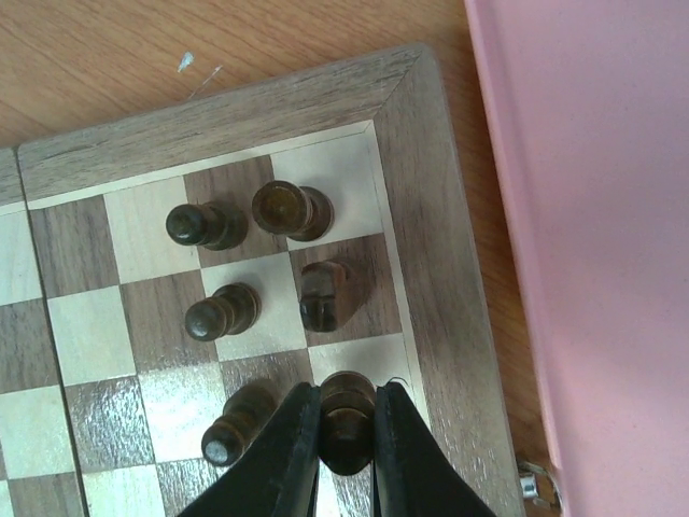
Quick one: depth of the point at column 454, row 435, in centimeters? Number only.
12.6
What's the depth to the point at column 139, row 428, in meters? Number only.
0.141
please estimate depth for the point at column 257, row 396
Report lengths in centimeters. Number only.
13.0
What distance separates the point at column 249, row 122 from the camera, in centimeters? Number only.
13.1
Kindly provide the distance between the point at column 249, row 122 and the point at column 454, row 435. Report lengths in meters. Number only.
0.115
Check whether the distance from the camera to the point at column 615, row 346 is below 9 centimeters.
no
